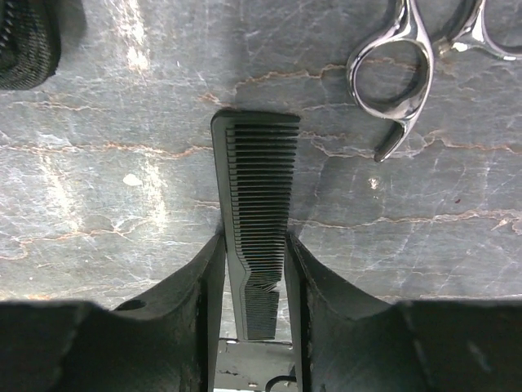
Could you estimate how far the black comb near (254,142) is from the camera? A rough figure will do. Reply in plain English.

Estimated at 4 inches.

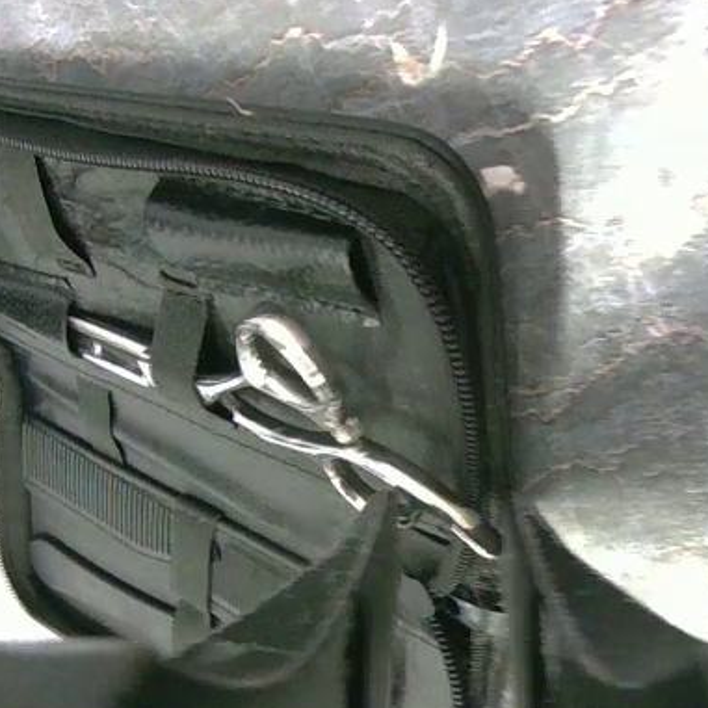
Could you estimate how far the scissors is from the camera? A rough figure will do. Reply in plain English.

Estimated at 6 inches.

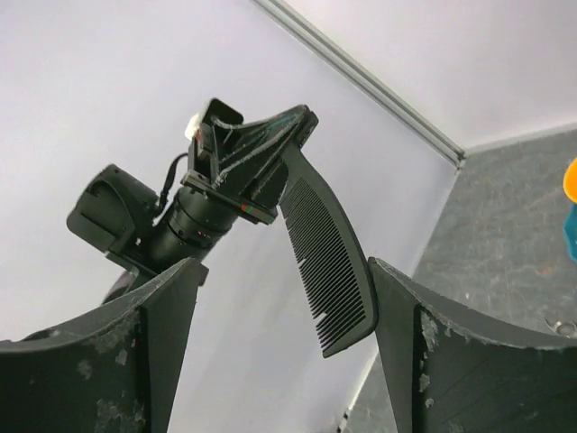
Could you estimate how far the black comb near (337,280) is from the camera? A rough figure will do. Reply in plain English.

Estimated at 6 inches.

